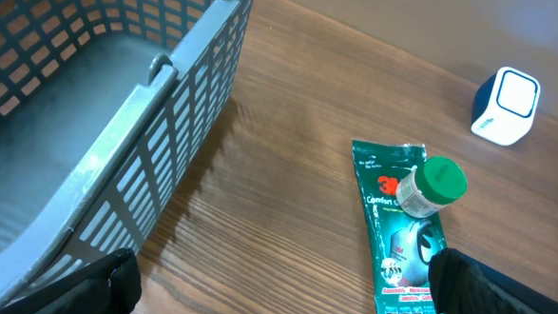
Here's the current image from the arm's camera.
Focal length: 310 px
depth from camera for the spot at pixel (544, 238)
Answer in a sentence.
The range from the camera to the spot at pixel (544, 238) is 19.9 in.
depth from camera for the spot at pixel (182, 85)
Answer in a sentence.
The range from the camera to the spot at pixel (182, 85) is 9.1 in.
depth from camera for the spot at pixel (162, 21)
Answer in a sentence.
The range from the camera to the spot at pixel (162, 21) is 18.5 in.
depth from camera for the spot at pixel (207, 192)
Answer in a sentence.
The range from the camera to the spot at pixel (207, 192) is 17.3 in.
